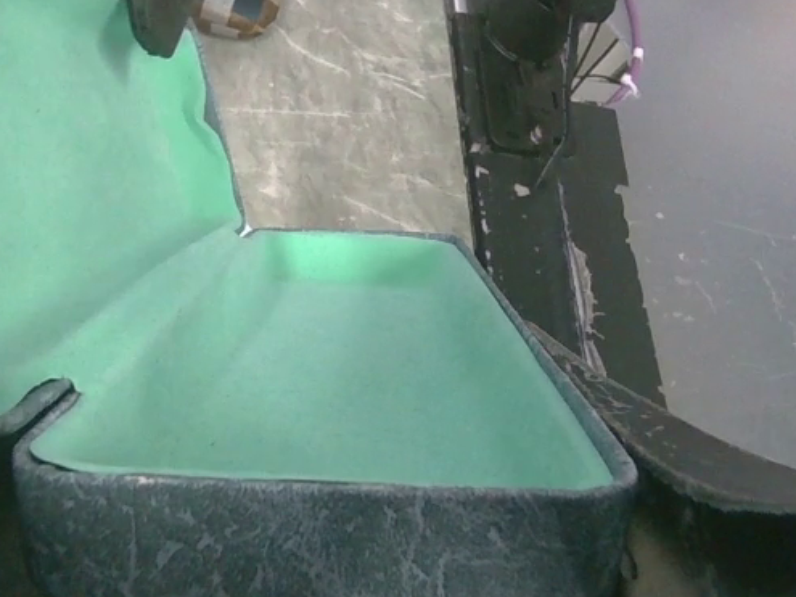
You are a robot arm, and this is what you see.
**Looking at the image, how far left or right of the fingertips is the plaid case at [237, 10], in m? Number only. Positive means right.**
-0.085

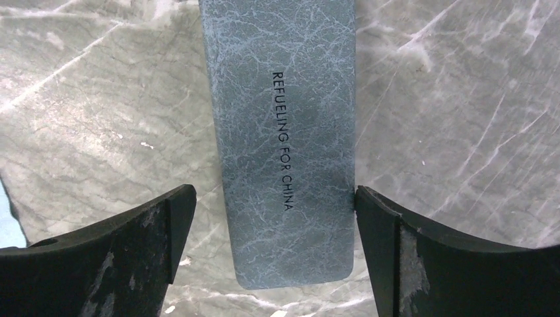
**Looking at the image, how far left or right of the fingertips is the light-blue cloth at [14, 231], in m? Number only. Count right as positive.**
-0.155

